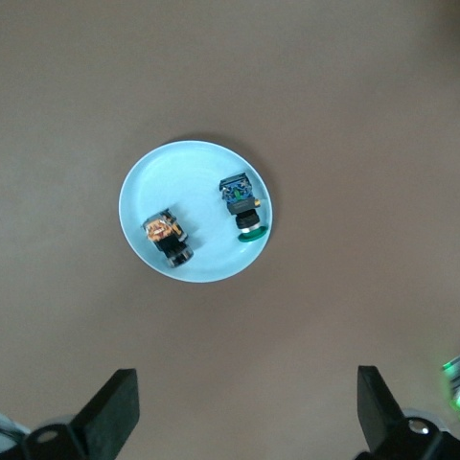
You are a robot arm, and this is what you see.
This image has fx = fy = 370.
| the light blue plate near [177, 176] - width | 18.4 cm |
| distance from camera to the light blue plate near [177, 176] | 44.7 cm |
